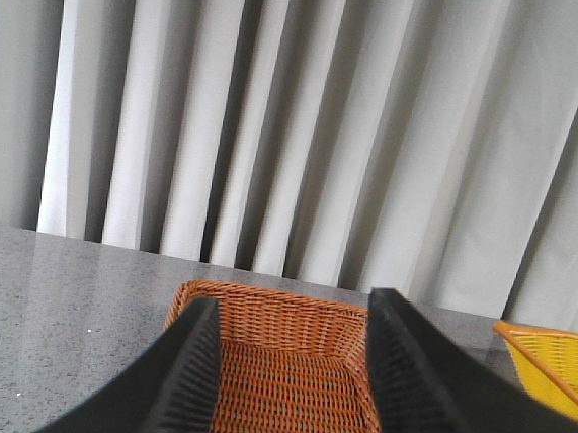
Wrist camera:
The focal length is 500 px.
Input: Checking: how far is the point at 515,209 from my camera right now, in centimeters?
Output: 76.9 cm
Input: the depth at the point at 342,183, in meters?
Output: 0.763 m
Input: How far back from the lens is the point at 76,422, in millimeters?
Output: 70 mm
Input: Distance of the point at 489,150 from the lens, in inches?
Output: 29.9 in
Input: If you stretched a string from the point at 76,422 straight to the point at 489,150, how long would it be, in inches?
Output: 30.6 in
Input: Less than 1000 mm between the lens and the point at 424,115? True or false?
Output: True
